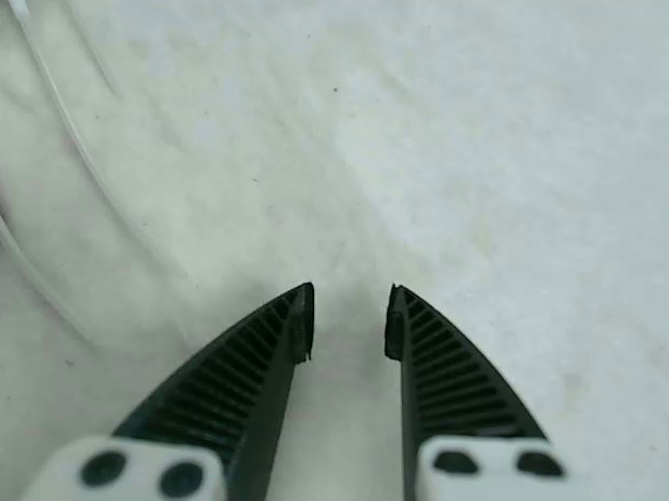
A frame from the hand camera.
depth to point x=210, y=45: 15.7 cm
shallower of point x=19, y=137 and point x=117, y=473: Point x=117, y=473
point x=346, y=426 camera depth: 14.2 cm
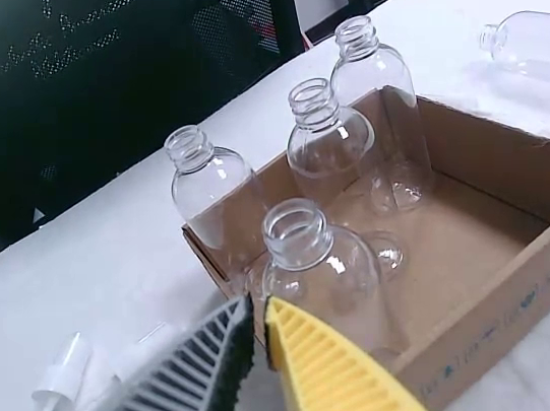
depth to the dark chair at x=111, y=67: 55.6 cm
shallower of point x=362, y=285 and point x=236, y=12: Point x=362, y=285
the corner bottle at x=310, y=251 camera depth: 15.0 cm
